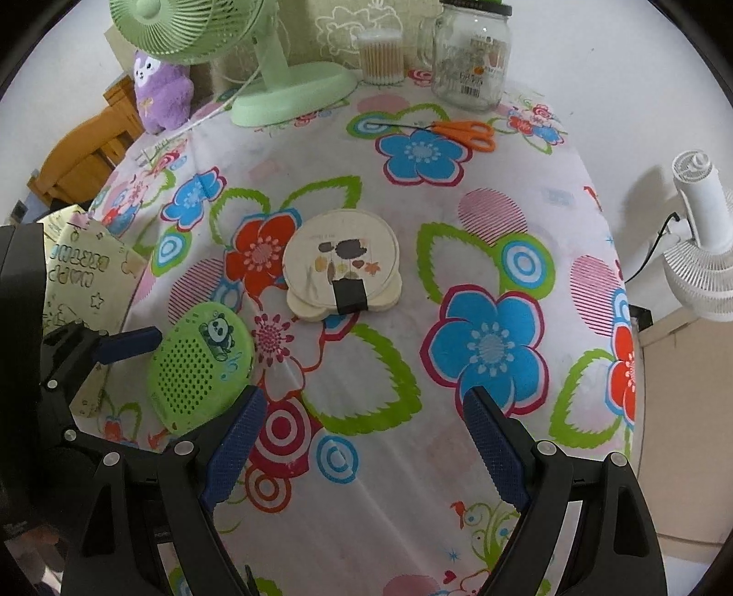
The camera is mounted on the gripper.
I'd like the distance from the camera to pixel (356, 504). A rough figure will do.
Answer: 13 cm
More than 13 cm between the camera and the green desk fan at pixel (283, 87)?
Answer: yes
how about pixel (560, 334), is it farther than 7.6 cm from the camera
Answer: yes
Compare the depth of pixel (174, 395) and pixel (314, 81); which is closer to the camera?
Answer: pixel (174, 395)
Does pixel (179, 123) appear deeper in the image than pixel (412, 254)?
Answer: yes
